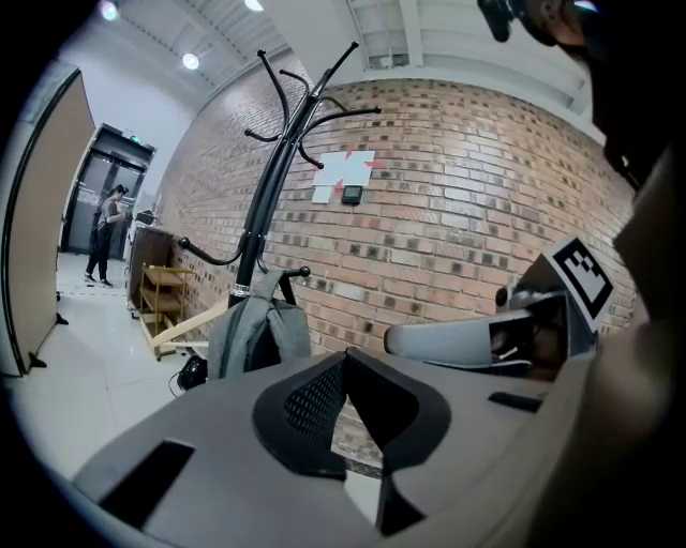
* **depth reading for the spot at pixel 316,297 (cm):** 68.5
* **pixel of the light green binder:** light green binder not found
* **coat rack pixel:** 267,181
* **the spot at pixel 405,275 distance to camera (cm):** 58.0
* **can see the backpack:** yes
